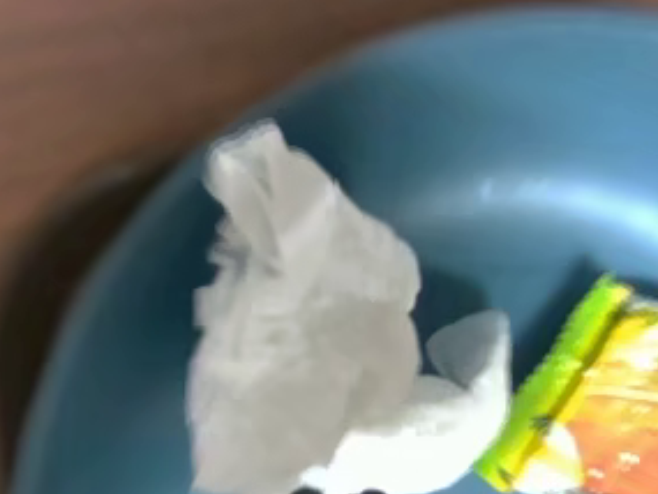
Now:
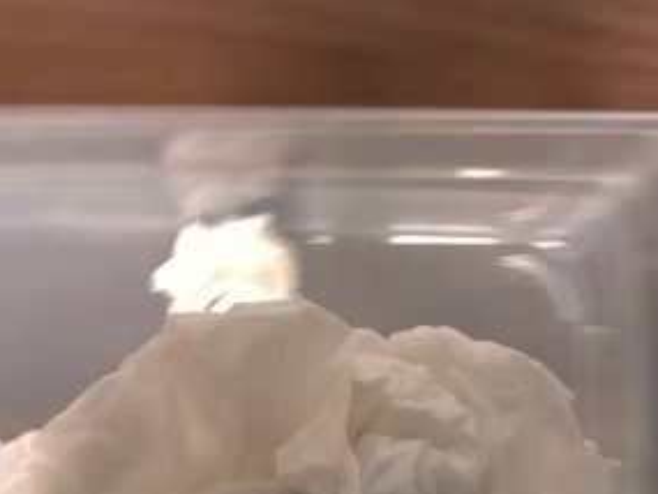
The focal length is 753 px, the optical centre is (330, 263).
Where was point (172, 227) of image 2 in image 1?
out of view
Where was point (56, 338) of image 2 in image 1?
out of view
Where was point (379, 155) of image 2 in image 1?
out of view
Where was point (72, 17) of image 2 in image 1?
out of view
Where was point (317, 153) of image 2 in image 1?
out of view
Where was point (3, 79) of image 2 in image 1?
out of view
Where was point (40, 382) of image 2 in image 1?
out of view
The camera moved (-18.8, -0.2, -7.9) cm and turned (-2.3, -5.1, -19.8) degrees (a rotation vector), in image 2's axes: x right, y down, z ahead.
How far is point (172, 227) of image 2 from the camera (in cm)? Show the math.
In image 1: out of view, so can't triangulate
Depth by eye ~ 28.2 cm
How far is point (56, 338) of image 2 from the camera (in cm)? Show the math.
In image 1: out of view, so can't triangulate
Depth by eye ~ 27.7 cm
